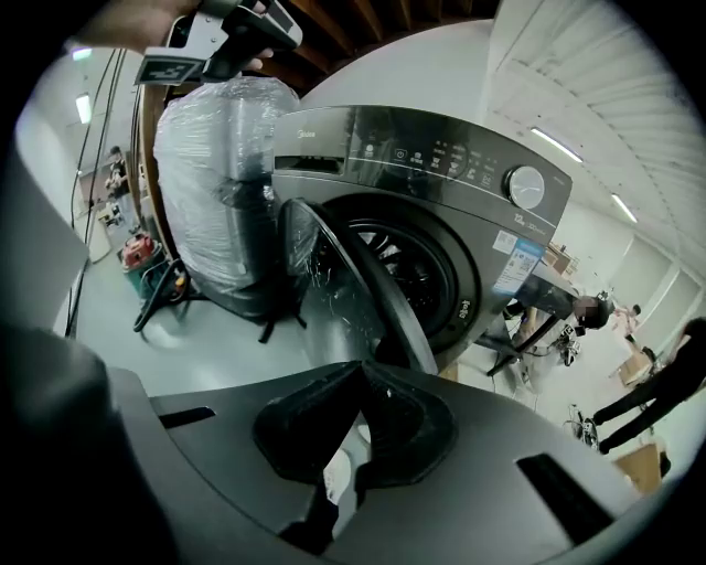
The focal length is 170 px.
Operator: Can you tell how far the dark grey washing machine seen at (441, 210) is from the camera?
A: 237 millimeters
B: 136 millimeters
Robot: A
Operator: Could you figure out which of the spot at (496, 245) and the spot at (231, 260) is farther away?
A: the spot at (496, 245)
B: the spot at (231, 260)
Robot: B
Operator: Roughly how far is the spot at (205, 247) from the dark grey washing machine seen at (441, 210) in the actual scene?
A: 833 millimeters
B: 472 millimeters
C: 267 millimeters
Robot: A
